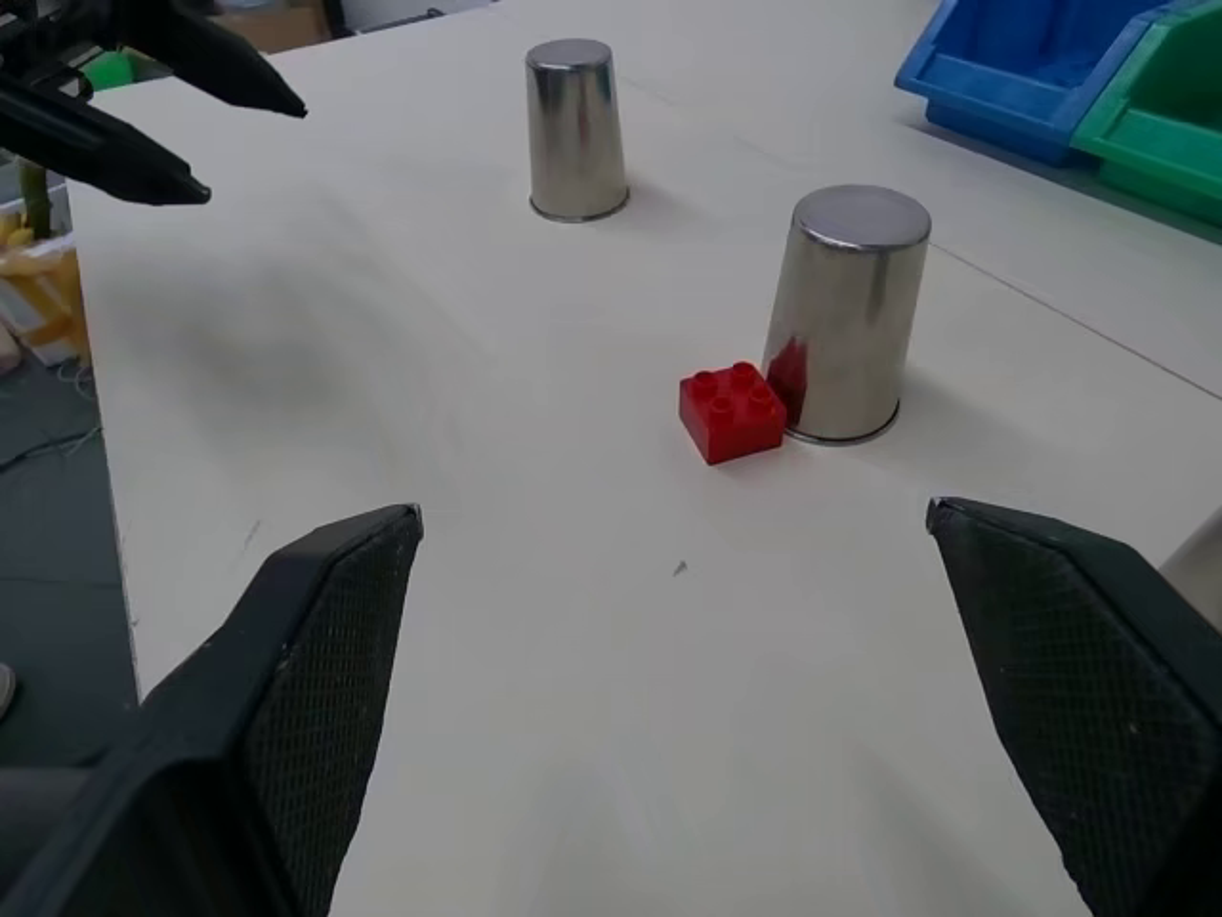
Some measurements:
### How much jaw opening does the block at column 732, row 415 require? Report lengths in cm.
around 3.6 centimetres

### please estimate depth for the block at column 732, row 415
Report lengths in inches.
around 10.5 inches

